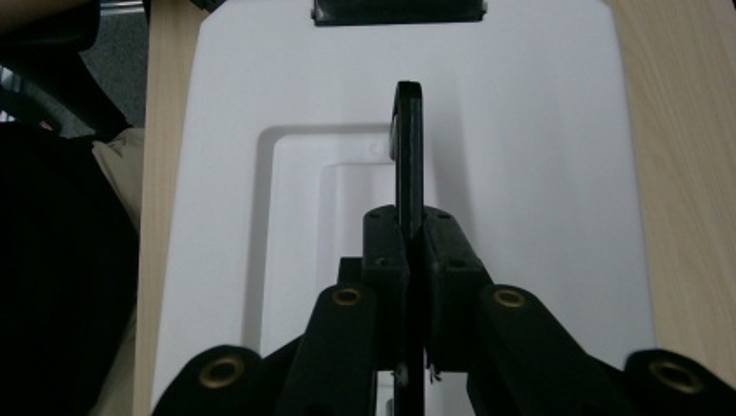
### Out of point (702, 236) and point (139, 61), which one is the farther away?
point (139, 61)

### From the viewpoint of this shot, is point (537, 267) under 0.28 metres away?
Yep.

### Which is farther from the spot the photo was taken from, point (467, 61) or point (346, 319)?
point (467, 61)

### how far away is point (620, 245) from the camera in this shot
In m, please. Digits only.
0.113

